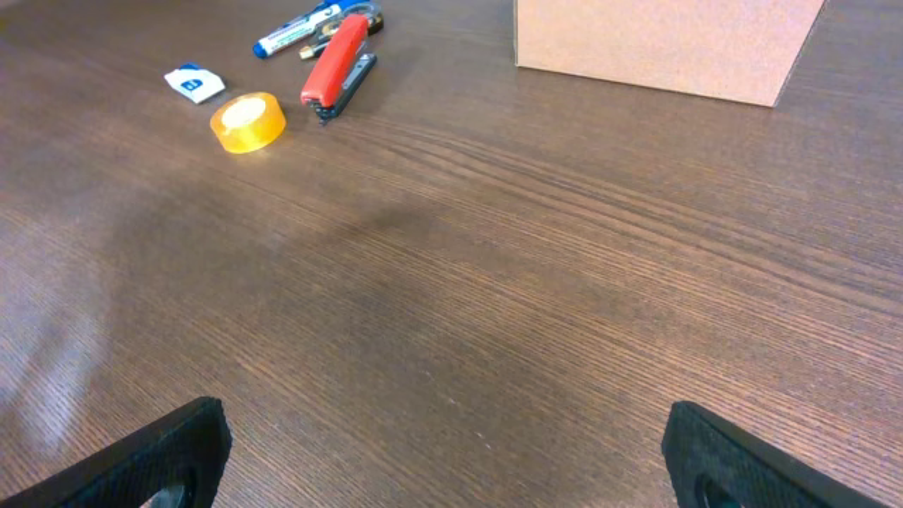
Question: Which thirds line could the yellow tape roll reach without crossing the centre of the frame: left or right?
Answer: Left

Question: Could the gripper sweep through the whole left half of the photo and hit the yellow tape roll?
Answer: Yes

